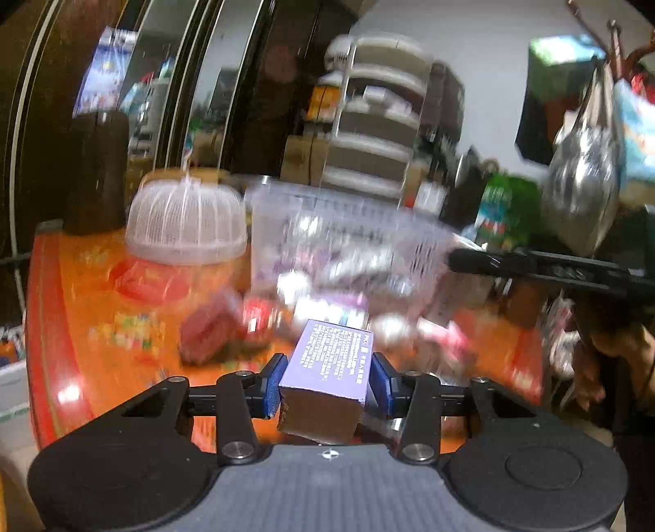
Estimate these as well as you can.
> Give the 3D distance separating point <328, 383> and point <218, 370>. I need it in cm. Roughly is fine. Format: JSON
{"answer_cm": 16}
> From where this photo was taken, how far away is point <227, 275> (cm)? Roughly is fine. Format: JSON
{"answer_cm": 43}
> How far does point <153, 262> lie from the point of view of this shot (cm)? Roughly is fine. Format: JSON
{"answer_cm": 41}
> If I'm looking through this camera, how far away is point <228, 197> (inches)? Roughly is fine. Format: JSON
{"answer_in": 19}
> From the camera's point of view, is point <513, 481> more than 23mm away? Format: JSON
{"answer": true}
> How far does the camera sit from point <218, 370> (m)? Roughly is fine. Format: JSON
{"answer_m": 0.25}
